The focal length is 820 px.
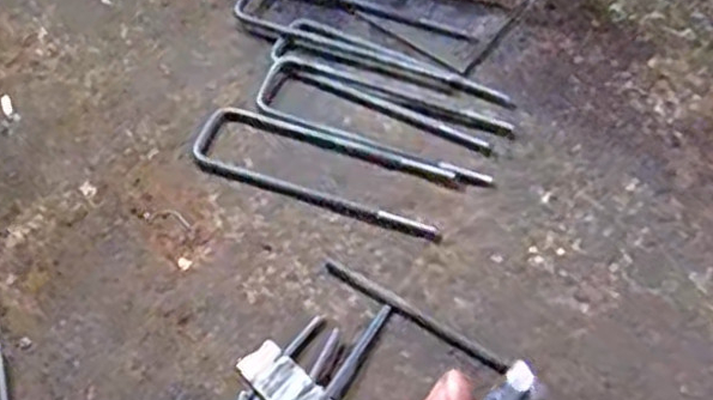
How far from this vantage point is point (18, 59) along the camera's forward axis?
49.58 inches

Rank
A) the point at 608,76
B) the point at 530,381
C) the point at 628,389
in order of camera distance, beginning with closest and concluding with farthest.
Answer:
the point at 530,381
the point at 628,389
the point at 608,76

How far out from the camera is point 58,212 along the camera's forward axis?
1.113 meters

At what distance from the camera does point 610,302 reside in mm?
1065

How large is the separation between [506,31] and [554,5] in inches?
4.33

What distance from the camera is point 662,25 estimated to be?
52.60 inches

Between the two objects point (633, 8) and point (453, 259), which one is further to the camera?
point (633, 8)

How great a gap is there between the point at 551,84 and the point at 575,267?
1.129 feet

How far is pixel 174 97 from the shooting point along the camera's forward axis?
1.229 m

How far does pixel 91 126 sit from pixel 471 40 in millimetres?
593

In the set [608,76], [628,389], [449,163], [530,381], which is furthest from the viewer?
[608,76]

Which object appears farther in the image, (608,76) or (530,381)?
(608,76)

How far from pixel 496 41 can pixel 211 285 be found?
1.940 feet

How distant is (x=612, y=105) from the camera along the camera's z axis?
1.244 meters

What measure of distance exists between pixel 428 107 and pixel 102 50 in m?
0.519

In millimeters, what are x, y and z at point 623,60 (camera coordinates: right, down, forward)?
(417, -219, 1299)

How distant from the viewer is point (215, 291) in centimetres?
105.1

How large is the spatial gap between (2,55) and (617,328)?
984 millimetres

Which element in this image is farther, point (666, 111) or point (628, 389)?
point (666, 111)

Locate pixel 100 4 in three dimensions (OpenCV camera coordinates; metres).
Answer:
(-0.421, -0.322, 1.322)

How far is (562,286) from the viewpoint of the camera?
1.072m

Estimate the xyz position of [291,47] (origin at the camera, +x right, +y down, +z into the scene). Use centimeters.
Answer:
(-10.1, -23.8, 126.9)

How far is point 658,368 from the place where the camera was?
1015 millimetres
